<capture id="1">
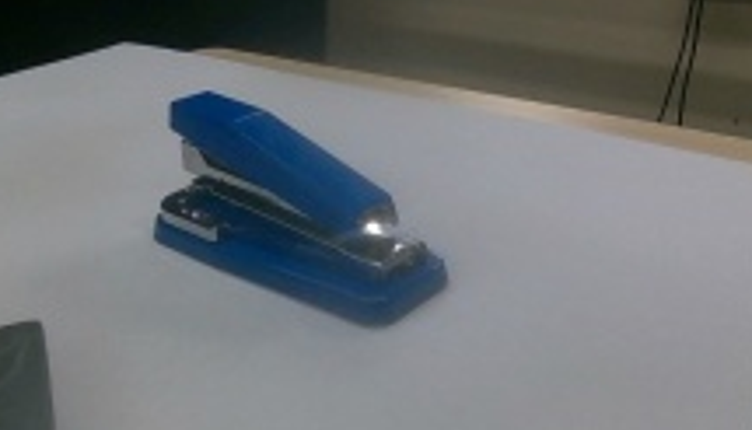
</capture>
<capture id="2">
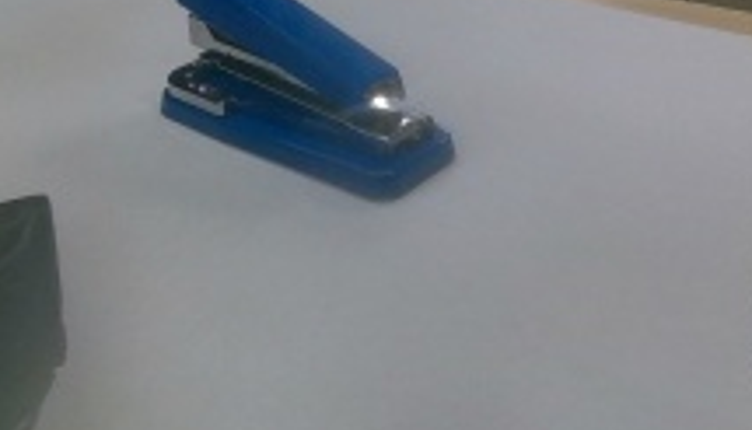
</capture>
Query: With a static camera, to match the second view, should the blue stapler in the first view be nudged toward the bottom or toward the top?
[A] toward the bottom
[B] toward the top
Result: B
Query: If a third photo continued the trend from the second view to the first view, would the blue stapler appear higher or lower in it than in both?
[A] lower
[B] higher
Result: A
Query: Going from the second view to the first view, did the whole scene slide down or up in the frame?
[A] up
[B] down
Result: B
